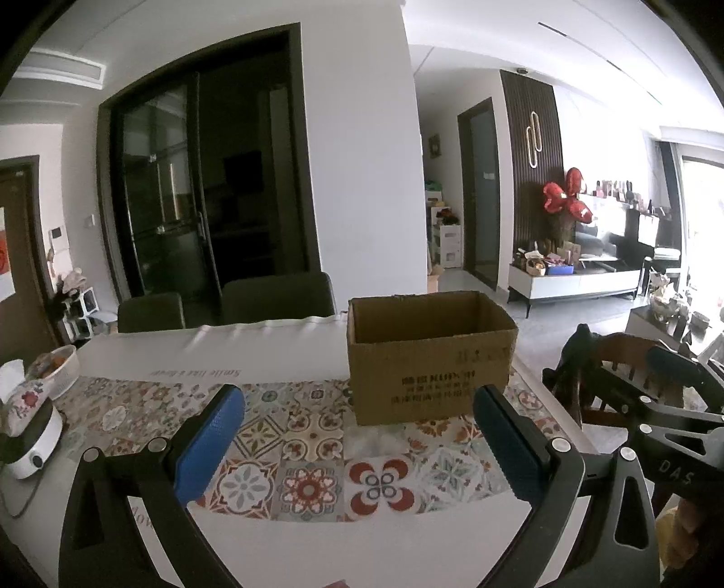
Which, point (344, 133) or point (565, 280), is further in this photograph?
point (565, 280)

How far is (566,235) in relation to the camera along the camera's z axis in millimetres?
2089

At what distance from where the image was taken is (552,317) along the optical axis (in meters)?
2.112

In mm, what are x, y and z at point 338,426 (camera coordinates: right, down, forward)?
(-32, 184, 403)

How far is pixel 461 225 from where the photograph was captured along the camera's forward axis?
3.424 m

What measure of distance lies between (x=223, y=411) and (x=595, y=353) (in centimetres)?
63.8

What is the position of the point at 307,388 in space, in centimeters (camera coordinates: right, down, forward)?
(-9.5, 15.1, 49.7)

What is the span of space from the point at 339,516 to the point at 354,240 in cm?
135.5

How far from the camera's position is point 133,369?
56.3 cm

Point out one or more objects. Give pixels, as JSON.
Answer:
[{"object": "white appliance", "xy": [32, 446]}]

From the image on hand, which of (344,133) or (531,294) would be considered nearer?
(344,133)

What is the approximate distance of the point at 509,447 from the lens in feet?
0.243

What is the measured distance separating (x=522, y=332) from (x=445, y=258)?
73.46 inches

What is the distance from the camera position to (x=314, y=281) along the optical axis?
83.1cm

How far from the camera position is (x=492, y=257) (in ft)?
9.416

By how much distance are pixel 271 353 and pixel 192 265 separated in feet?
4.441

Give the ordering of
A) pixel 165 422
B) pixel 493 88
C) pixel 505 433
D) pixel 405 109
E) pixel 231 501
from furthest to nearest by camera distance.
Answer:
pixel 493 88 > pixel 405 109 > pixel 165 422 > pixel 231 501 > pixel 505 433

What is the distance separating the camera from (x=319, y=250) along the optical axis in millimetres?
1477
